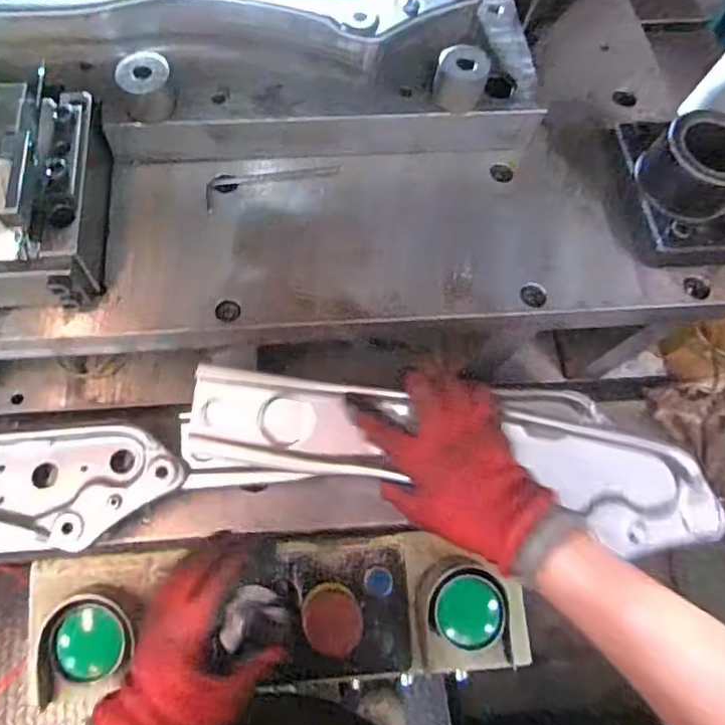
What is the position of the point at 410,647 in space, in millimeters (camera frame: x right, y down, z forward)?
(41, 283, 621)

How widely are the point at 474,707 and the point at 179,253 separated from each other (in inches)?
52.95

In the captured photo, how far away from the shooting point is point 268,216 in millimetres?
466

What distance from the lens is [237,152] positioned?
0.469m

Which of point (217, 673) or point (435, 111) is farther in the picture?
point (435, 111)

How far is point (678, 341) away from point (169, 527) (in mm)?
583

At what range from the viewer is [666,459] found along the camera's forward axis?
0.512m

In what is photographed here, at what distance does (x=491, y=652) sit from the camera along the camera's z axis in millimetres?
637

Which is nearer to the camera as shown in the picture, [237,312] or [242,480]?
[237,312]

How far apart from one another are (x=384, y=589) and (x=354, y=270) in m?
0.348

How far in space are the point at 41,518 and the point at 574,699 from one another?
1227 millimetres

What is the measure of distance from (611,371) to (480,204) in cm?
28.7

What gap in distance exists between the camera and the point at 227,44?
0.461 metres

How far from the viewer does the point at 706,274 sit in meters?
0.499

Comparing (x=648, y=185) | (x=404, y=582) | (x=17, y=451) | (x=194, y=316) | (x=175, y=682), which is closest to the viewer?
(x=175, y=682)

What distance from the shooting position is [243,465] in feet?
1.901

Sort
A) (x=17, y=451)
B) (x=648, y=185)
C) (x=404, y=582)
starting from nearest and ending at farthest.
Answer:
(x=648, y=185) < (x=17, y=451) < (x=404, y=582)

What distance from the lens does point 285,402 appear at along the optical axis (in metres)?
0.488

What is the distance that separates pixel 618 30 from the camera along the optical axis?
1.956 feet

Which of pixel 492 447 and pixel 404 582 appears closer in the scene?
pixel 492 447

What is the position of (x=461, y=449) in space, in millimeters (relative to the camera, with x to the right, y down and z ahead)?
(68, 62, 445)

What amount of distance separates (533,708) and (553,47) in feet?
4.386

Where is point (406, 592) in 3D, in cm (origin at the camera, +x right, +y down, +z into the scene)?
(3.9, 23.4, 63.0)
